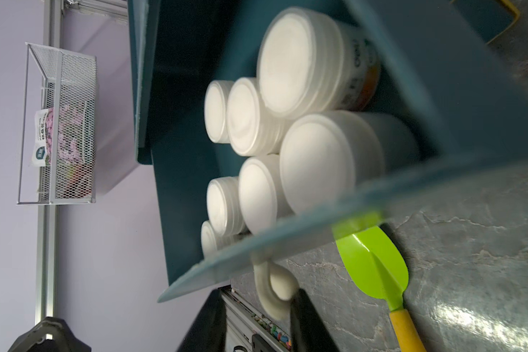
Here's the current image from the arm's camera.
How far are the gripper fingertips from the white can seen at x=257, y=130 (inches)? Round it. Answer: 3 inches.
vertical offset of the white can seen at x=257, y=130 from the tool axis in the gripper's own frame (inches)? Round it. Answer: Up: 2 inches.
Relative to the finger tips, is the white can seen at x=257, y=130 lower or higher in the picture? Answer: Higher.
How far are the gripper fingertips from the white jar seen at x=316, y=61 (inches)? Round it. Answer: 3 inches.
